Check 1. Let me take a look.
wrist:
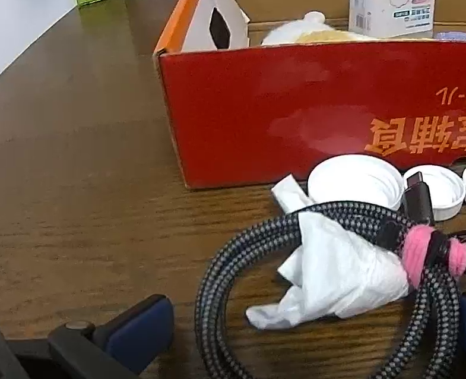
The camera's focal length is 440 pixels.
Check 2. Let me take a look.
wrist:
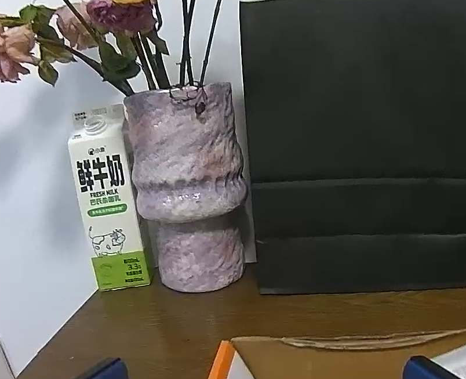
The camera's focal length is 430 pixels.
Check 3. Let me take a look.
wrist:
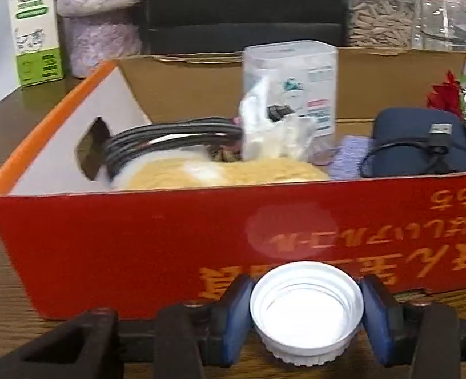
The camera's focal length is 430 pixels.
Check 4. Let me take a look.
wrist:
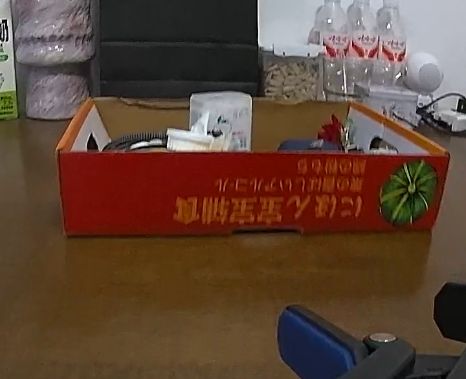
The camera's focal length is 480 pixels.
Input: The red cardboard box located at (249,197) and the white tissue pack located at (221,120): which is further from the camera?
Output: the white tissue pack
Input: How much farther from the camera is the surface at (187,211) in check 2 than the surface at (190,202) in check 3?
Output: 32.6 cm
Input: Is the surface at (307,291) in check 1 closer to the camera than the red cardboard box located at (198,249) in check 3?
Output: yep
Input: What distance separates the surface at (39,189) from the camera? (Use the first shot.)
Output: 24.7 cm
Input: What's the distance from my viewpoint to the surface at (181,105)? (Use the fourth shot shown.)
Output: 57.6 cm
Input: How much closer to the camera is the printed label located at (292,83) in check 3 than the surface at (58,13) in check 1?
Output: 42.6 cm
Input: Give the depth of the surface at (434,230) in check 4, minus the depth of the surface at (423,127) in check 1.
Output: 24.0 cm
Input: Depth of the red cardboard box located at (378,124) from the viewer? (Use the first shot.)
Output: 19.0 cm
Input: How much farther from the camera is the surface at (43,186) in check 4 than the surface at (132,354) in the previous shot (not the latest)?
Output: 37.9 cm
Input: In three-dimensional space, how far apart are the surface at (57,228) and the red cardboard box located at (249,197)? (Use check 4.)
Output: 16.4 cm
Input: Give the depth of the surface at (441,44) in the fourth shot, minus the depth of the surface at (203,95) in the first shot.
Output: 74.9 cm
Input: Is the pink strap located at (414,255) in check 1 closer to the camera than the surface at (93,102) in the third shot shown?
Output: yep
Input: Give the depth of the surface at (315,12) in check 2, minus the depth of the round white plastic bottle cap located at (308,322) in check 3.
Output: 29.8 cm
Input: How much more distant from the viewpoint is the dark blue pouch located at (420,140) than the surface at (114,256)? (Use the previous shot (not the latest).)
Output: 8.1 cm
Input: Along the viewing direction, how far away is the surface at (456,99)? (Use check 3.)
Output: 30.5 cm
